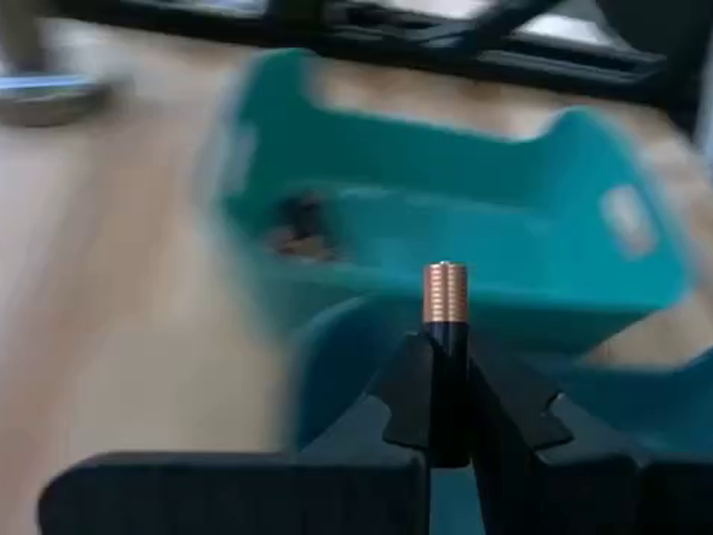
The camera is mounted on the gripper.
Q1. What depth does the camera see the copper-ended battery at pixel (446, 294) at in centimeters? A rough figure will do. Format: JSON
A1. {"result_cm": 10}

